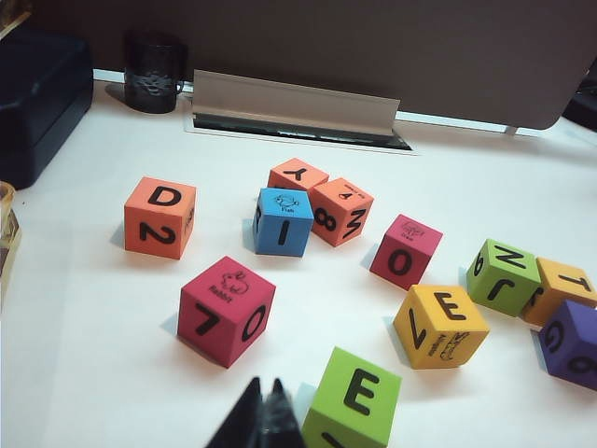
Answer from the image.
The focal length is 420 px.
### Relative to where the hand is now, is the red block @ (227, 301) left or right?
Left

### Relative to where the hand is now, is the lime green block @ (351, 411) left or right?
Right

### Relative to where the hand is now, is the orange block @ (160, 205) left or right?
Left

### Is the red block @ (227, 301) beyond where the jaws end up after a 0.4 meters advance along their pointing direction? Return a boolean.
False

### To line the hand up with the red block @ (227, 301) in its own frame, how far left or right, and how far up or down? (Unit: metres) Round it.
Left: 0.05 meters, down: 0.12 meters

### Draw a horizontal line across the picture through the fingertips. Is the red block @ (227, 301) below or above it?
Above

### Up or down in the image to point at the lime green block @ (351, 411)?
Down

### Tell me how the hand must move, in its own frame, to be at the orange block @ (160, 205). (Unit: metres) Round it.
Left: 0.12 meters, down: 0.09 meters, forward: 0.27 meters

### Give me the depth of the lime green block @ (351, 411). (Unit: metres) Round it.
About 0.25 meters

